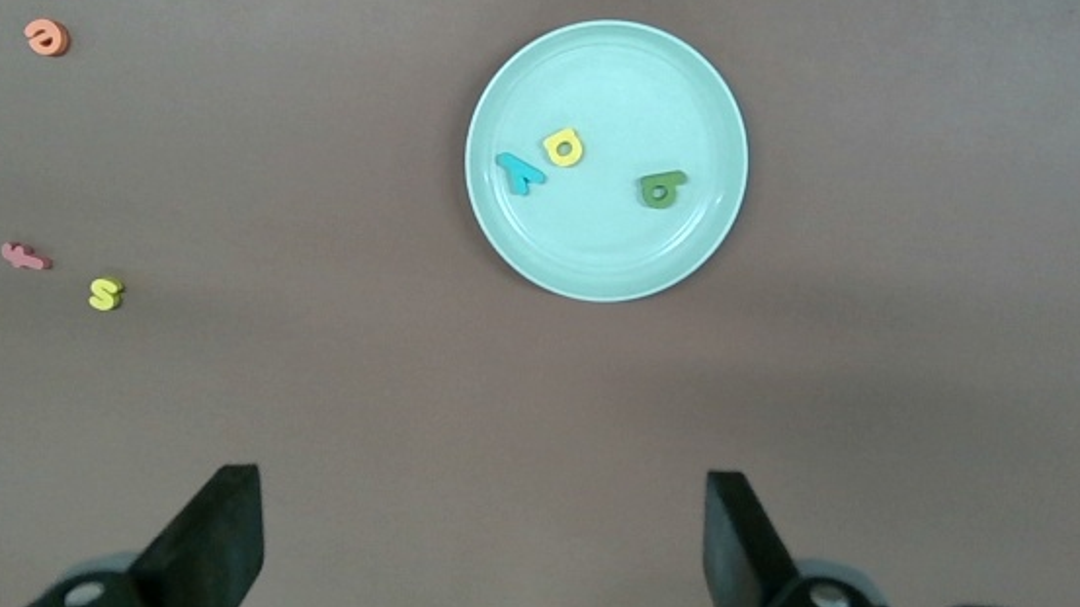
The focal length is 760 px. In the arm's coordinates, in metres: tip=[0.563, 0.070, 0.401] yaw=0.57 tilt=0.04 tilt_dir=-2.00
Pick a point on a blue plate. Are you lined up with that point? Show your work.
Blue plate: at (606, 145)
Going straight down, the gripper lands at: (537, 219)
Offset right in the image ≈ 0.051 m
Offset up in the image ≈ 0.054 m
Image right, in the arm's axes = (cos(yaw), sin(yaw)) = (cos(0.57), sin(0.57)) = (0.842, 0.540)
Image up, in the arm's axes = (-sin(yaw), cos(yaw)) = (-0.540, 0.842)
Move = offset right * image right + offset up * image up = 0.051 * (0.842, 0.540) + 0.054 * (-0.540, 0.842) = (0.014, 0.073) m
Target = tip + move = (0.563, 0.070) + (0.014, 0.073) = (0.577, 0.143) m
Distance to move = sqrt(0.014^2 + 0.073^2) = 0.074 m
Lined up (within 0.02 m)? 0.074 >= 0.02, so no
